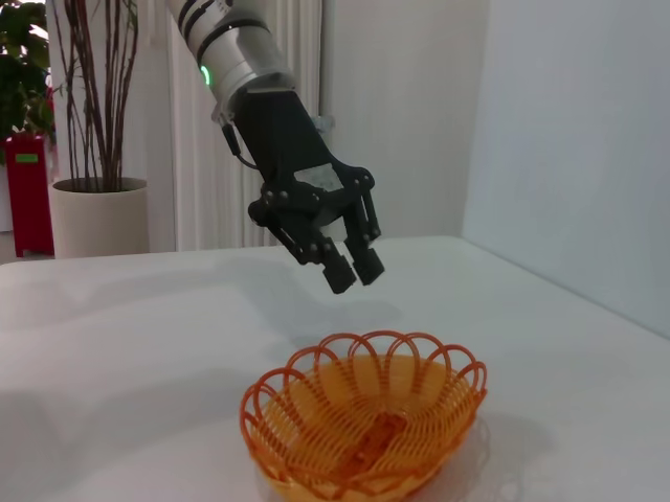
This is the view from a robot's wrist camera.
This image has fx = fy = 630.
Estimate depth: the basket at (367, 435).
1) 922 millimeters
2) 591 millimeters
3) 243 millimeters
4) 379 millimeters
4
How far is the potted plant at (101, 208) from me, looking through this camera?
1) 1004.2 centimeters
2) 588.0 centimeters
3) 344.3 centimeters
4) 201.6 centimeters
4
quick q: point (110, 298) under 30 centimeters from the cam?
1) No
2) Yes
1
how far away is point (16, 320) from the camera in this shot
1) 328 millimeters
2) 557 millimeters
2
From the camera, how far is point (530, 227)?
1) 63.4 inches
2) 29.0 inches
2
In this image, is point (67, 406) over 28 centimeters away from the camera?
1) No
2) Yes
2
